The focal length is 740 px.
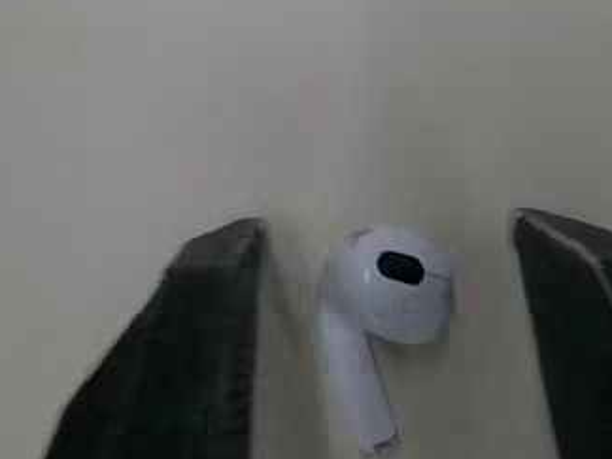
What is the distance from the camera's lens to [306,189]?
0.100m

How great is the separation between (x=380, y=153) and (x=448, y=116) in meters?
0.011

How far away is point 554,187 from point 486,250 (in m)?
0.013

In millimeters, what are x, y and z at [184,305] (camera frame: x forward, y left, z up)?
(76, 12, -7)

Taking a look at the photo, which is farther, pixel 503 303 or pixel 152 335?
pixel 503 303

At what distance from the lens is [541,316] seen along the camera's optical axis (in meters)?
0.085

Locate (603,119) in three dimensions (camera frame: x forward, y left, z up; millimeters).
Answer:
(99, -41, 15)

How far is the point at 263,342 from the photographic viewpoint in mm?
101

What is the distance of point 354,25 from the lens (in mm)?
99

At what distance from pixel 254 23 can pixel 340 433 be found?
0.187 ft

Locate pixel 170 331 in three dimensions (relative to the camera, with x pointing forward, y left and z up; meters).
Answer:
(0.073, 0.013, -0.010)

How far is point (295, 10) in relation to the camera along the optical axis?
9.9cm

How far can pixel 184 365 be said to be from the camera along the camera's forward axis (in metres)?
0.070

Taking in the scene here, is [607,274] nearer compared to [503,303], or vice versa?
[607,274]

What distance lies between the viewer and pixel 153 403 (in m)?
0.067

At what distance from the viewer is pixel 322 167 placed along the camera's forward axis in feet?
0.327

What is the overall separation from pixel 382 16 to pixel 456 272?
1.43 inches

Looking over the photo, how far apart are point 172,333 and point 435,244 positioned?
1.59 inches

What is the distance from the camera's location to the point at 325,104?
3.91 inches

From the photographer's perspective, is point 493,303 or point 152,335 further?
point 493,303

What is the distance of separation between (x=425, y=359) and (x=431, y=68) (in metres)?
0.039
